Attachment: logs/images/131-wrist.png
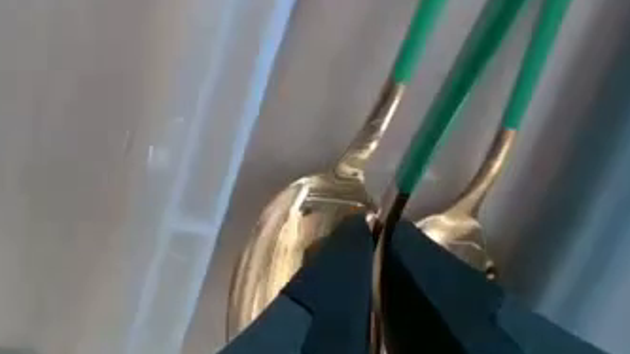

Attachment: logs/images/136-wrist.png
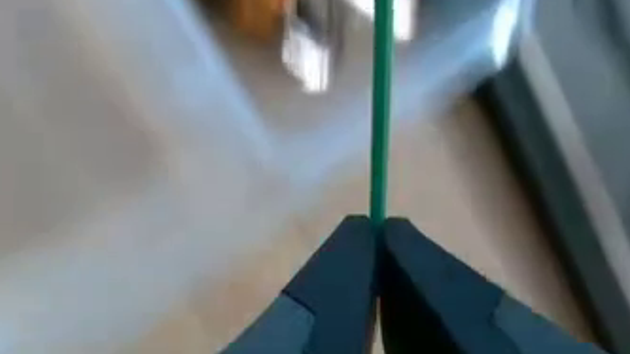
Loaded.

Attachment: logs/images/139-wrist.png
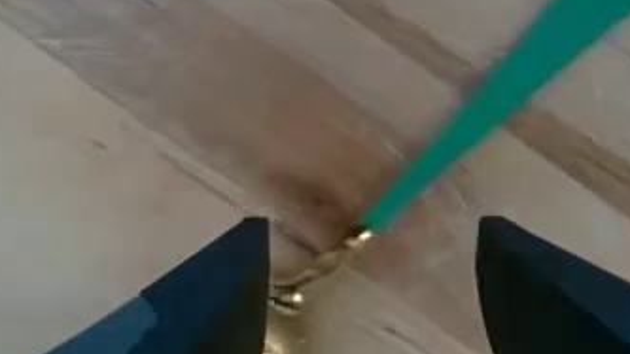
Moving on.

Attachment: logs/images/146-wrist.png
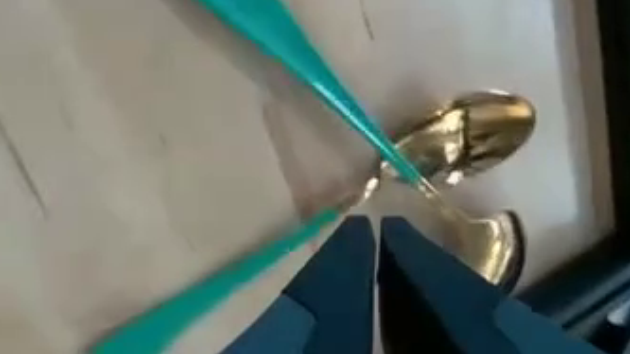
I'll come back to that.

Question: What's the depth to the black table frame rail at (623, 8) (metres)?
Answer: Around 0.231m.

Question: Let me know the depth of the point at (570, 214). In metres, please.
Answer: 0.273m.

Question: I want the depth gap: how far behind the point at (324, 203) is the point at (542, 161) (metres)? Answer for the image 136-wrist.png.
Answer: The point at (542, 161) is 0.039m farther back.

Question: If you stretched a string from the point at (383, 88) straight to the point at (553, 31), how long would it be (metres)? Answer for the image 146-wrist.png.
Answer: I'd say 0.077m.

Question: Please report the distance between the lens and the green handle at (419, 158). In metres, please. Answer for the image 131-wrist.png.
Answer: Around 0.158m.

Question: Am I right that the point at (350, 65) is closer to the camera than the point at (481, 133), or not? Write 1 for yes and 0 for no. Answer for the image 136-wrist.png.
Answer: 1

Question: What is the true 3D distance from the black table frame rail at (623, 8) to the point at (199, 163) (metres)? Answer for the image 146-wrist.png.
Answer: They're about 0.170m apart.

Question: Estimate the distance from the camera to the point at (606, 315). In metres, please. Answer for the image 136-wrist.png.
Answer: The point at (606, 315) sits about 0.291m away.

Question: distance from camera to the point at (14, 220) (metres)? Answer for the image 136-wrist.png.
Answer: It's about 0.186m away.

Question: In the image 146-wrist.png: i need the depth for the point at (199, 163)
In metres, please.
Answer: The depth is 0.192m.

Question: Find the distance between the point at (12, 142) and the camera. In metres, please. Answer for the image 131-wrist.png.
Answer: I'd say 0.147m.

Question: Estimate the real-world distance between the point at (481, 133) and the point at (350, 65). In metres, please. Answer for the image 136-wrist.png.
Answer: Roughly 0.072m.

